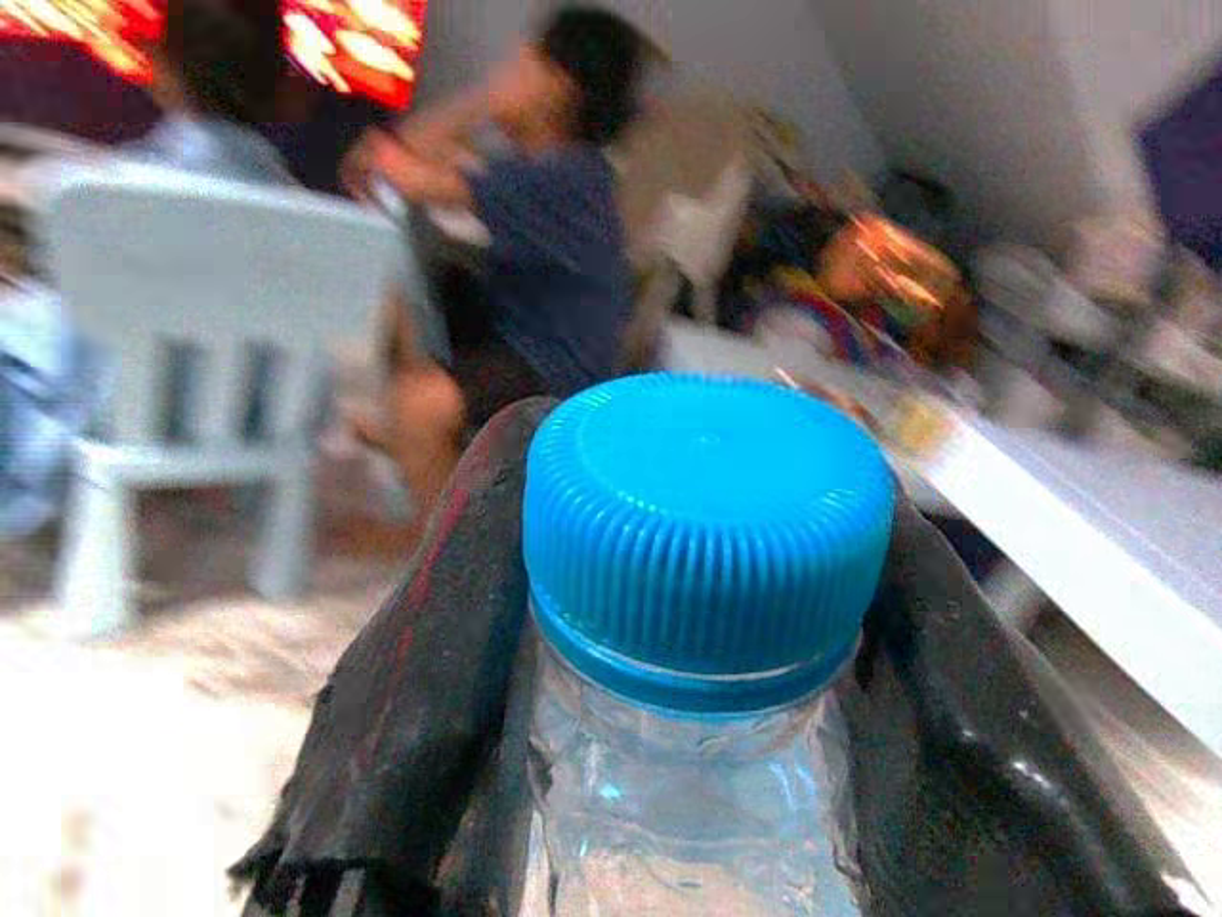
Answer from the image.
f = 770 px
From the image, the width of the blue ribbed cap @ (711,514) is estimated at 3 cm.
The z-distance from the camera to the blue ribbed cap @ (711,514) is 6 cm.
